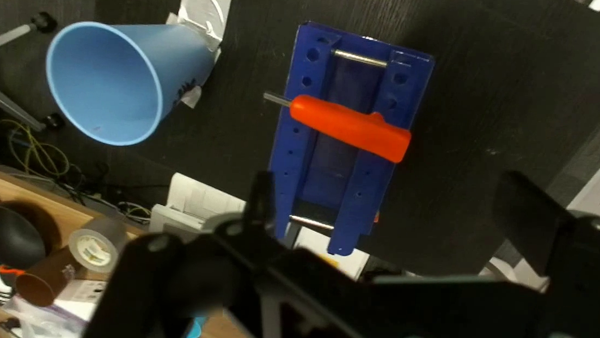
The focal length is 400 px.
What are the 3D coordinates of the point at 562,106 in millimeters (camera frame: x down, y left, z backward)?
(-61, -255, -376)

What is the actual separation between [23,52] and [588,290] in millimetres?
1824

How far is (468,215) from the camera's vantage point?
17.37 inches

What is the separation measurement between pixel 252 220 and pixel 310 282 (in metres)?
0.038

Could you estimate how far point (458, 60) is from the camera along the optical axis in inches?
15.15

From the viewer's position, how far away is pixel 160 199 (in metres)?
1.621

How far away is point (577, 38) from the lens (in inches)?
13.84

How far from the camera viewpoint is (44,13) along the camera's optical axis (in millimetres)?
1406

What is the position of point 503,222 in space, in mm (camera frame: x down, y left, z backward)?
(20, -76, -145)

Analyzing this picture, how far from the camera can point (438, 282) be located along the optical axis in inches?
3.58

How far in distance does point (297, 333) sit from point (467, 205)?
397 millimetres

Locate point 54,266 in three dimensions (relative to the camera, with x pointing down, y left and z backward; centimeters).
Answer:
(21.4, 54.0, -90.9)

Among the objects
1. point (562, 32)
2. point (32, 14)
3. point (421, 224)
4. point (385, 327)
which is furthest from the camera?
point (32, 14)

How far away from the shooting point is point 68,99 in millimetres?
331

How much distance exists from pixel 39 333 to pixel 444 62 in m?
1.186

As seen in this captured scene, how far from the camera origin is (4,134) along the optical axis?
1646 mm

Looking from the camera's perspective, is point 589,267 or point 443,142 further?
point 443,142

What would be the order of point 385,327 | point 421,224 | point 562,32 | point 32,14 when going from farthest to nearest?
1. point 32,14
2. point 421,224
3. point 562,32
4. point 385,327

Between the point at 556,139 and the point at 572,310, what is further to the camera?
the point at 556,139

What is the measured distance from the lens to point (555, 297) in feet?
0.251

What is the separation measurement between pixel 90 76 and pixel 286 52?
186 mm

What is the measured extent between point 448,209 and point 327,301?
0.401 meters

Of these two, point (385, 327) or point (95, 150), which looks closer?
point (385, 327)
